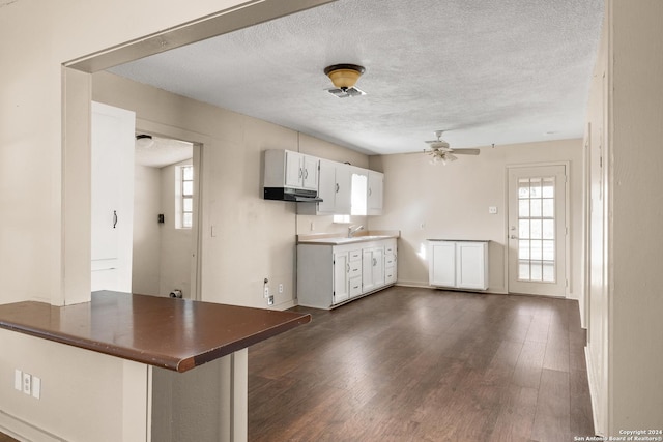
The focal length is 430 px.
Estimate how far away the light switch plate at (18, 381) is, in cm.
235.4
